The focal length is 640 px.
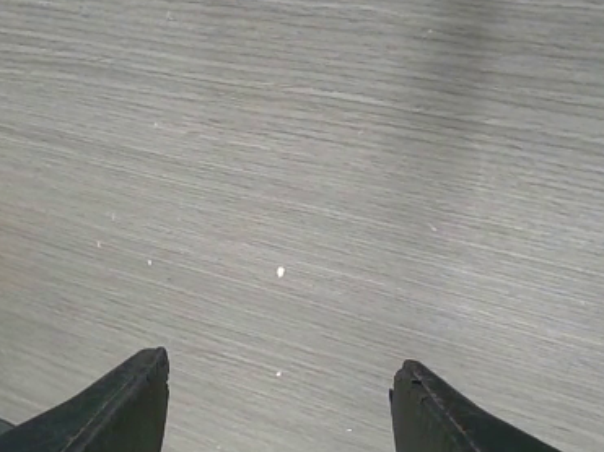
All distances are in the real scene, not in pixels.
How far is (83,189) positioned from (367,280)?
0.166 metres

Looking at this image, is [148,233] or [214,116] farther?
[148,233]

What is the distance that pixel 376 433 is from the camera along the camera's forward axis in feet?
1.094

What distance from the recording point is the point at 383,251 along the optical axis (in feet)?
0.976

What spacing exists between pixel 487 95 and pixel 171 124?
0.150 metres

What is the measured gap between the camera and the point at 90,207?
1.169 feet

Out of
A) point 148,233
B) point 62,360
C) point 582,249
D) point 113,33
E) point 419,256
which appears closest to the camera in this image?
point 582,249

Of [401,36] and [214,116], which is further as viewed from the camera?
[214,116]

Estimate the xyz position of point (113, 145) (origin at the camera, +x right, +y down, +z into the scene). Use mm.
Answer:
(-99, -42, 336)

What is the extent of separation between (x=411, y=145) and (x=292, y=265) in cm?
8.5

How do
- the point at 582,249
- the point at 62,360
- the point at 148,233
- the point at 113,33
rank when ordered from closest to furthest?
1. the point at 582,249
2. the point at 113,33
3. the point at 148,233
4. the point at 62,360

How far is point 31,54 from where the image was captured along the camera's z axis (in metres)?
0.336

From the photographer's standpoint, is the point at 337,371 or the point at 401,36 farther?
the point at 337,371

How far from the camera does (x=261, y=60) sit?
0.950 feet

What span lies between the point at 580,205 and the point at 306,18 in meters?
0.136

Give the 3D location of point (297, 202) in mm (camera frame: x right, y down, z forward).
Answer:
(-2, -11, 306)

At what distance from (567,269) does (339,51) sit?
0.132 meters

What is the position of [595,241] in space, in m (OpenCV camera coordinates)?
(0.119, 0.007, 0.260)

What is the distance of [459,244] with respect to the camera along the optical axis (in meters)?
0.282

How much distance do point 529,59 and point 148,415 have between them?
0.198m

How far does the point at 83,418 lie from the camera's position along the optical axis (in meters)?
0.096

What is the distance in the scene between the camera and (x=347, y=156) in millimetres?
289

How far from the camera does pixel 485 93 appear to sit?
0.259 metres
